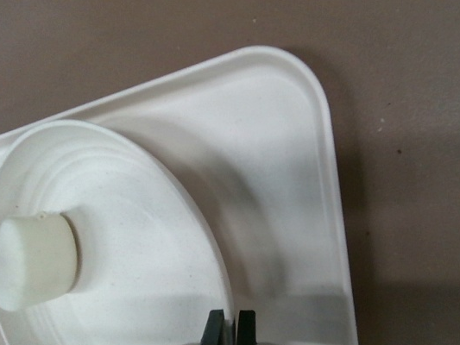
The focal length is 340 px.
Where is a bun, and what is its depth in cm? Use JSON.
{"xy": [34, 262], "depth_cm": 19.8}
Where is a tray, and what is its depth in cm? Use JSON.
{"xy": [294, 172], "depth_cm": 15.2}
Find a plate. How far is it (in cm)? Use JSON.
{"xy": [131, 293], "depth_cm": 20.9}
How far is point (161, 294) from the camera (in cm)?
19.9
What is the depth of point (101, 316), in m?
0.23
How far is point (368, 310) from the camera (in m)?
0.15
